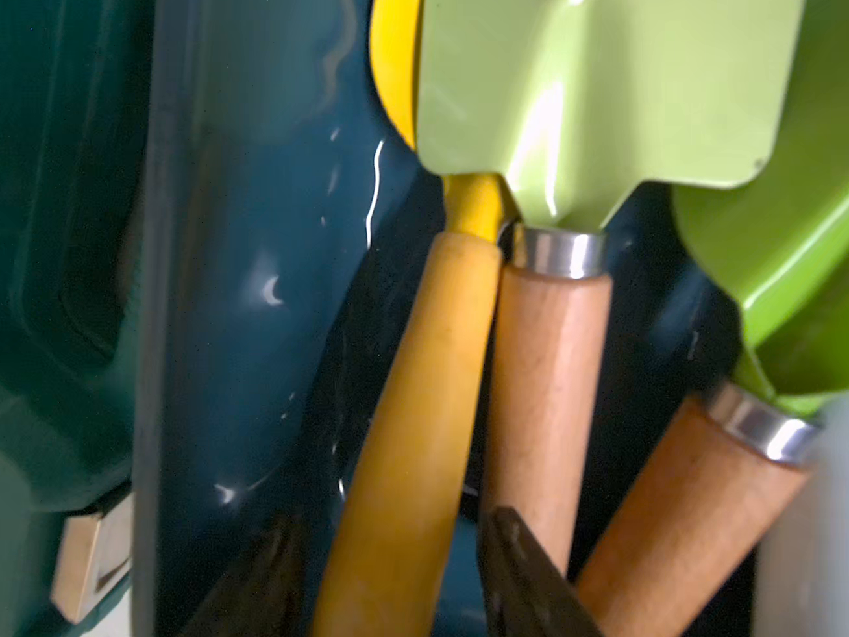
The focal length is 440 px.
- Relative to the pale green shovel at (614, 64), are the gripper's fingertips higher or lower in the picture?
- Lower
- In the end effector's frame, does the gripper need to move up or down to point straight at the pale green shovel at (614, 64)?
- Up
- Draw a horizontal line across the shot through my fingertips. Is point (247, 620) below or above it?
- Below
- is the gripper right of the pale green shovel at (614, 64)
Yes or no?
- No
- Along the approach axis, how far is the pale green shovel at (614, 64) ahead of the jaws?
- Roughly 32 millimeters
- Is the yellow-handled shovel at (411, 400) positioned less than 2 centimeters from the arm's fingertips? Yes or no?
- No
